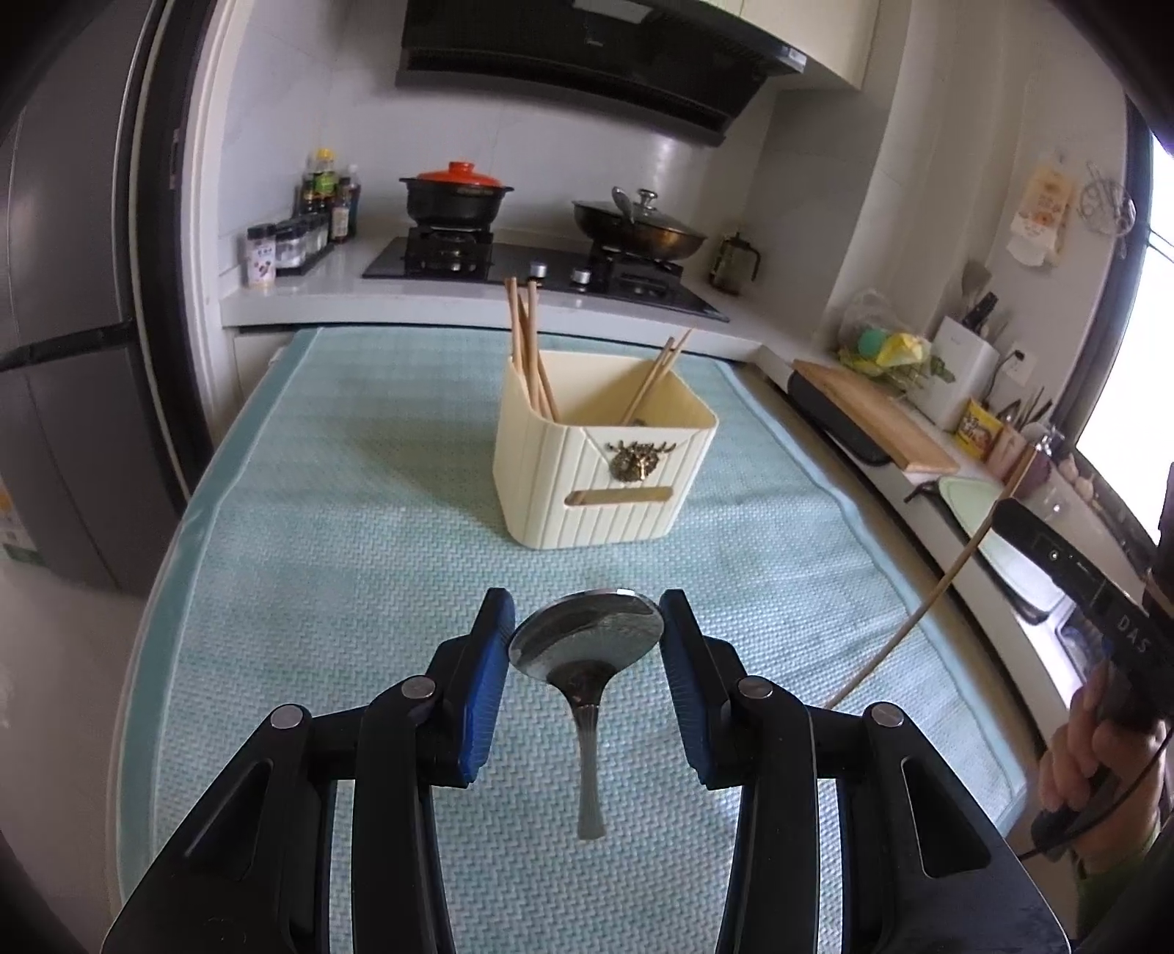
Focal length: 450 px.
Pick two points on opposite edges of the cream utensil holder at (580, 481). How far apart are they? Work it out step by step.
Real span ≈ 17.9 cm
Opposite edges: (597, 544), (611, 355)
Span in the image = sqrt((611 - 597)^2 + (544 - 355)^2) = 190 px
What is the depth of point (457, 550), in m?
0.360
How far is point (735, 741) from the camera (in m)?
0.068
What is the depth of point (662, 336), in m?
0.787
